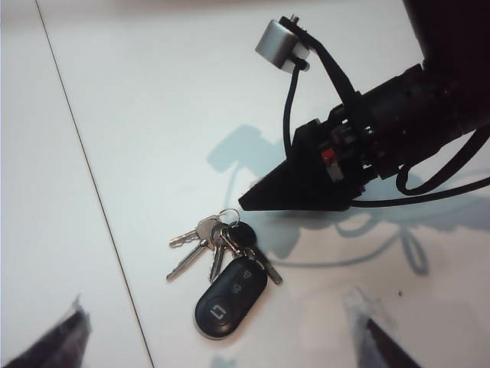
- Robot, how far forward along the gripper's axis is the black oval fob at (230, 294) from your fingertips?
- about 127 mm
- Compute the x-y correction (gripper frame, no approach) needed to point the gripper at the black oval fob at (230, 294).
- left by 8 mm, down by 123 mm
